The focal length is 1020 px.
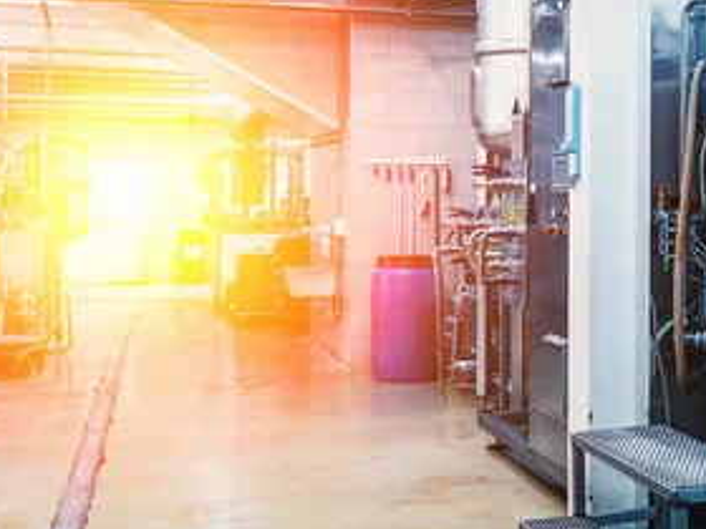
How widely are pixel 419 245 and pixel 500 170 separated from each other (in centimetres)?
180

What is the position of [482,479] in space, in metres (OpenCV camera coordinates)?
(0.59, 0.98, 4.63)

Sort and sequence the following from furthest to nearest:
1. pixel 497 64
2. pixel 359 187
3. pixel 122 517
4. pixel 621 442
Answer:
pixel 359 187, pixel 497 64, pixel 122 517, pixel 621 442

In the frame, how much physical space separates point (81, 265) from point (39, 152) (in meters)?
10.3

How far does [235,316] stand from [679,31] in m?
7.87

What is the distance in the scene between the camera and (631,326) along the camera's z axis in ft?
11.2

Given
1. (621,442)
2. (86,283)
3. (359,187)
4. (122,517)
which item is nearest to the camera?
(621,442)

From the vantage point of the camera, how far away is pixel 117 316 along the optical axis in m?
11.8

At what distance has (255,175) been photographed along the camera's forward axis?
12690 mm

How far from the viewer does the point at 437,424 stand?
5780mm

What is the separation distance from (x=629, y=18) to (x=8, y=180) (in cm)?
753

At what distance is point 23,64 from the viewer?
12.8 m

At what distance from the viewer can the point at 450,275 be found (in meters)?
7.57

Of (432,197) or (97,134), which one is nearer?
(432,197)

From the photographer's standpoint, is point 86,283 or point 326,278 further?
point 86,283

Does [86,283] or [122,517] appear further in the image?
[86,283]

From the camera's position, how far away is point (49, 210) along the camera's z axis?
7.91 metres

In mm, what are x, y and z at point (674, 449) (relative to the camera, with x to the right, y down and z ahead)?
(959, 555, 2971)

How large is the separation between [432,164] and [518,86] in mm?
2083

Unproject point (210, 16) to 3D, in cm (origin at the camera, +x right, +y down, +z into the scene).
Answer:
(-109, -193, 805)

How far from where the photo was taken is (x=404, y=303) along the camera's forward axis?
6.99 meters

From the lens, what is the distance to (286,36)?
8222mm

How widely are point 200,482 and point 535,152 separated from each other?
6.92 ft
